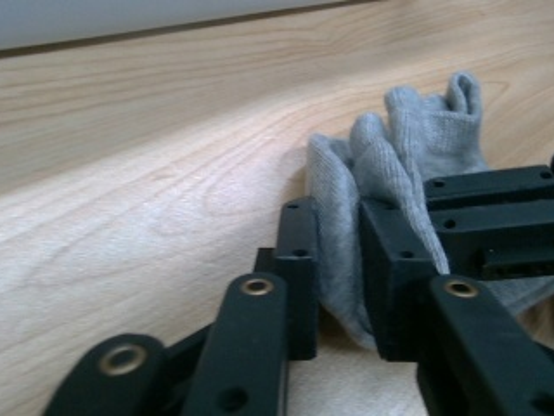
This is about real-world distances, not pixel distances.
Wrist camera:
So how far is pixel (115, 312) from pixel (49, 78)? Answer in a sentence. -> Measured in 3D, the distance from pixel (115, 312) to pixel (49, 78) is 7.6 centimeters.
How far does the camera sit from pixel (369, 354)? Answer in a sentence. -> Looking through the camera, pixel (369, 354) is about 10.5 centimeters away.
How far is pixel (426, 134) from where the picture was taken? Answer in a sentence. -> Pixel (426, 134) sits 10.4 centimeters from the camera.
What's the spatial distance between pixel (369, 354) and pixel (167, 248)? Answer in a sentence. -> Pixel (369, 354) and pixel (167, 248) sit about 6.3 centimeters from each other.
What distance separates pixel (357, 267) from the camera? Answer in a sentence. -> The distance between the lens and pixel (357, 267) is 8.6 centimeters.
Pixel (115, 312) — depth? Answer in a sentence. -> The range from the camera to pixel (115, 312) is 9.1 centimeters.
